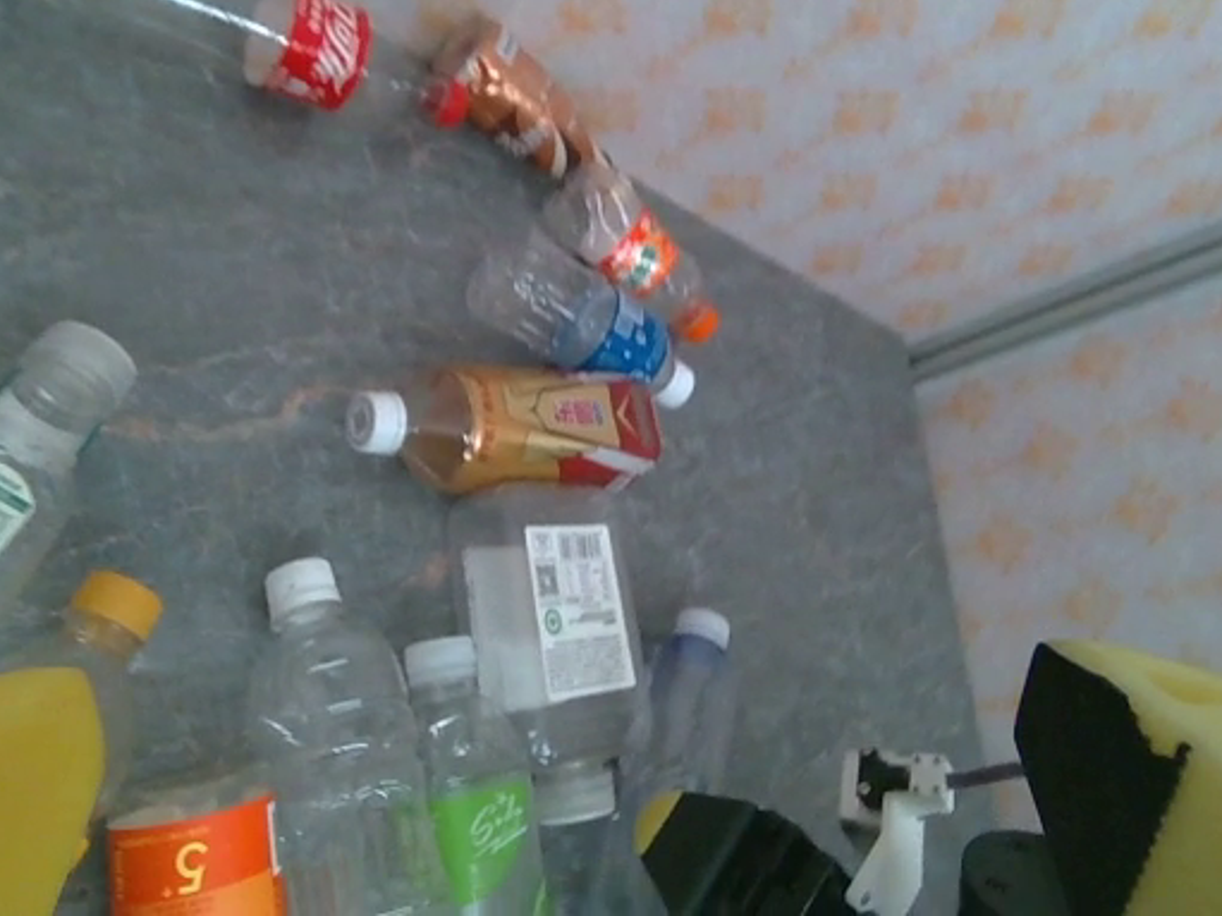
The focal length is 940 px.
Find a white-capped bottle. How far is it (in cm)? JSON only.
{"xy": [328, 711], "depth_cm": 37.5}
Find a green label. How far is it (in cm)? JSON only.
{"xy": [484, 821], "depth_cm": 39.3}
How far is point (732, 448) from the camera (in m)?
0.704
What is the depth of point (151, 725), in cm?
37.8
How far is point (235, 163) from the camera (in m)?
0.504
